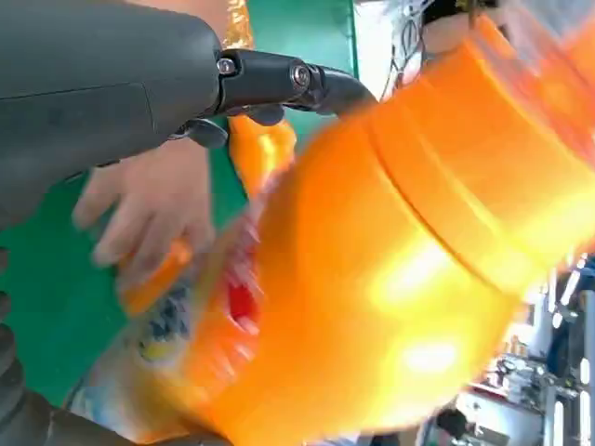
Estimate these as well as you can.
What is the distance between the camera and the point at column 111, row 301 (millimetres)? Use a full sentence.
The distance between the lens and the point at column 111, row 301 is 356 mm.
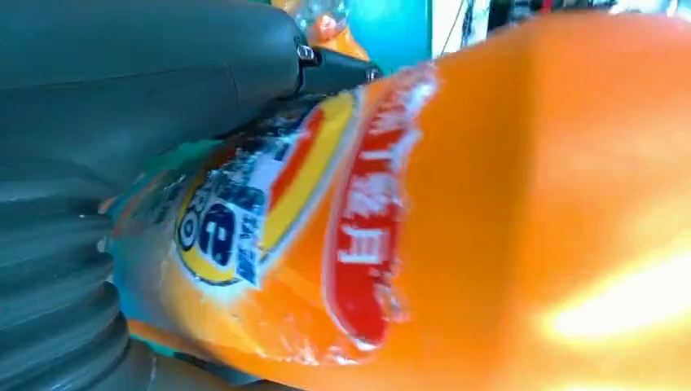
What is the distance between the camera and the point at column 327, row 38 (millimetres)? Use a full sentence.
The distance between the lens and the point at column 327, row 38 is 379 mm.
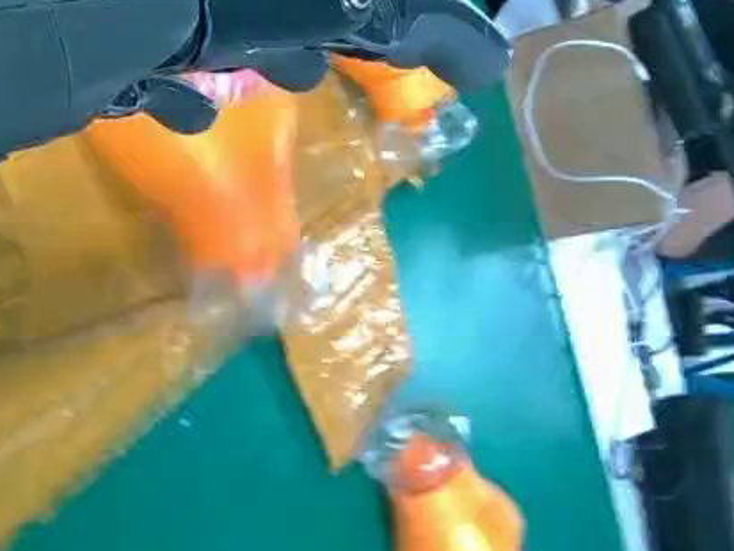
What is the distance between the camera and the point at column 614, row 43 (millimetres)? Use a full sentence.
The distance between the lens and the point at column 614, row 43 is 714 mm.
